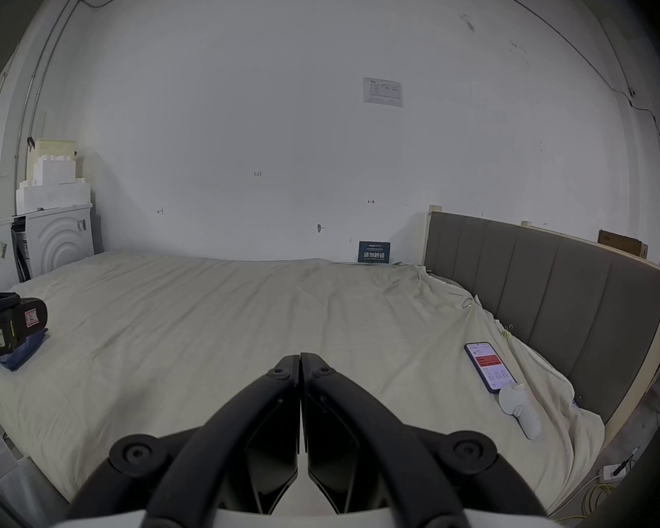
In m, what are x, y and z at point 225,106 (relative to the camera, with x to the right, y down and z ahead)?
(-0.560, -0.874, 1.010)

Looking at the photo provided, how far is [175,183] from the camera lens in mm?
1109

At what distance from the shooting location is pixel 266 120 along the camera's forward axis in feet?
3.472

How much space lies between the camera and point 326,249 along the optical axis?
1272mm

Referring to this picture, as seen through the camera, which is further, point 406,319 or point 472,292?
point 472,292

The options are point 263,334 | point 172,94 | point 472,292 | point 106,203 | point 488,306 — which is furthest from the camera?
point 106,203

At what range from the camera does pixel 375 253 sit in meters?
1.291

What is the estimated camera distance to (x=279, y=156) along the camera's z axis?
44.17 inches

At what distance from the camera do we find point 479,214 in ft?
4.127

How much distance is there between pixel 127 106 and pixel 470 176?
227.3 cm

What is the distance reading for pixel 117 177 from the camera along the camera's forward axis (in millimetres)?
1050

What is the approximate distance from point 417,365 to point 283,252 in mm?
962

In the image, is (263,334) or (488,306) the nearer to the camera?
(263,334)

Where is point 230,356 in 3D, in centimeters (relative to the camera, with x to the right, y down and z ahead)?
(-20.9, 20.0, 44.5)

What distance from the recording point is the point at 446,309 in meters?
0.691

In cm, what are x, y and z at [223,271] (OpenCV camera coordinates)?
(-46.9, 3.6, 96.2)

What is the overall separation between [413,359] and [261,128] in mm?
1231

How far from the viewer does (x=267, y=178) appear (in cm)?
114.8

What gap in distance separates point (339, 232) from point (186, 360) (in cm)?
99.2

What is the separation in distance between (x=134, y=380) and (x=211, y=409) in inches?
7.06

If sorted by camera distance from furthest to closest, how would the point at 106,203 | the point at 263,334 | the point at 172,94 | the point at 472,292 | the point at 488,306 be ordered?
the point at 106,203 > the point at 172,94 > the point at 472,292 > the point at 488,306 > the point at 263,334

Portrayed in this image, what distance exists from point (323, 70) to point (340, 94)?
178 millimetres
